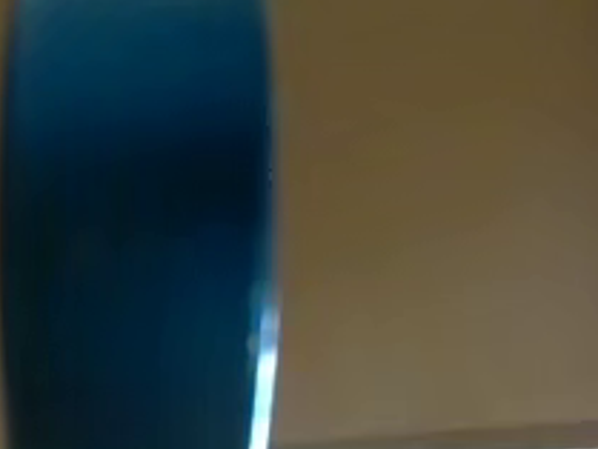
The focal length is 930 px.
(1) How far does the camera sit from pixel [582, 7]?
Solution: roughly 93.4 cm
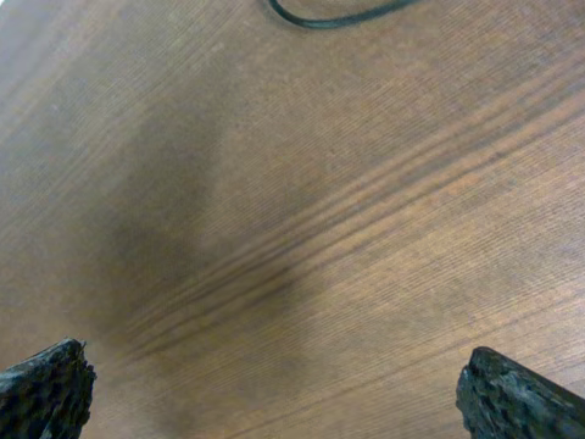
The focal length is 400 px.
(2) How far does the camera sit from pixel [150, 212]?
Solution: roughly 29.8 cm
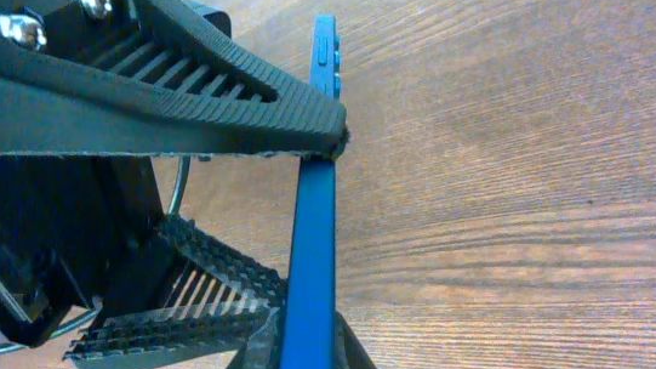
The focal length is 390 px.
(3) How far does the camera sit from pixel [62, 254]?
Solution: roughly 11.3 cm
